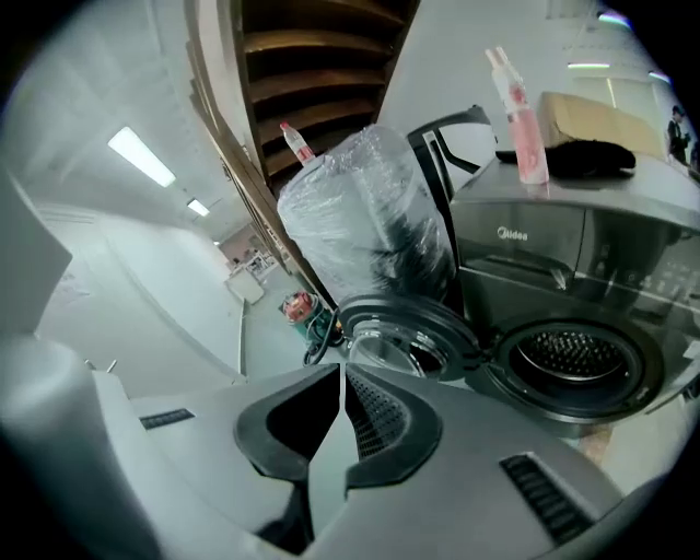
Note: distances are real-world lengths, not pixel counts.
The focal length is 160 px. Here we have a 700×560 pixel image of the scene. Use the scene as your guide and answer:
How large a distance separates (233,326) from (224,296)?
0.807 metres

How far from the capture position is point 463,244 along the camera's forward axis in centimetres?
27.1

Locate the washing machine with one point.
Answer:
(569, 264)

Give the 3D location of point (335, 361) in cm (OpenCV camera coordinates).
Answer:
(-9.3, 59.4, 115.0)

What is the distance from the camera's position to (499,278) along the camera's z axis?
23.5 centimetres

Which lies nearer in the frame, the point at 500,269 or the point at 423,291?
the point at 500,269

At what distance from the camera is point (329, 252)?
0.699 meters

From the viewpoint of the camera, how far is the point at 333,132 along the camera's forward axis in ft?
3.835

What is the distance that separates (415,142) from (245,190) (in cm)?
122.2

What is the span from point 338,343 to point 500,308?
1.103m

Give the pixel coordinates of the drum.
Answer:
(576,360)

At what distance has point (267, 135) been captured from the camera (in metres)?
0.782

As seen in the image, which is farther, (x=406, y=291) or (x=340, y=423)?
(x=340, y=423)

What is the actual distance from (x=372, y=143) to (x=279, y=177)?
1.048 metres

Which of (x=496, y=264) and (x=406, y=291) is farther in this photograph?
(x=406, y=291)

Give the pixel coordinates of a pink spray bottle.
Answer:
[514, 111]

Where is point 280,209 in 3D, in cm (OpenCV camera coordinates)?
(-34.3, -36.6, 77.0)

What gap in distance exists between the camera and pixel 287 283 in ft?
10.493

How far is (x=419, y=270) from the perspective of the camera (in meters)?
0.637

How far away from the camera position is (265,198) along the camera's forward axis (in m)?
1.095
